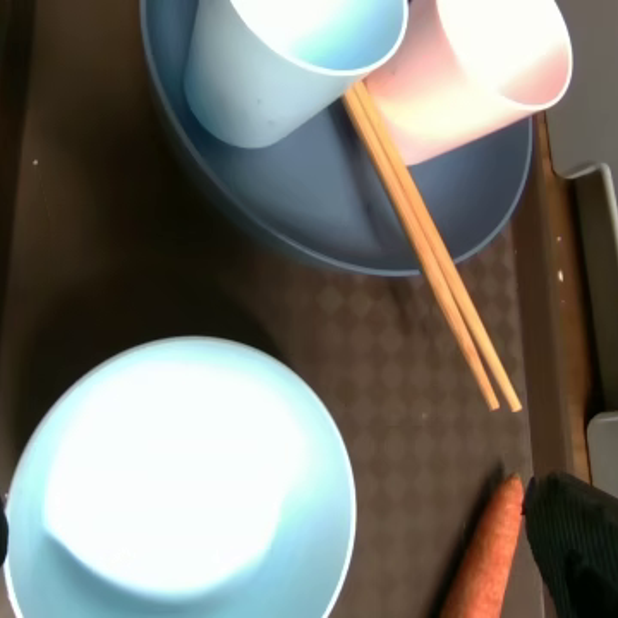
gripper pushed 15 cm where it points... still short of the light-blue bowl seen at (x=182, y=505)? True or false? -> False
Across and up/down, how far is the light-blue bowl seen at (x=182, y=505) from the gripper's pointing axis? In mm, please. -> left by 31 / down by 96
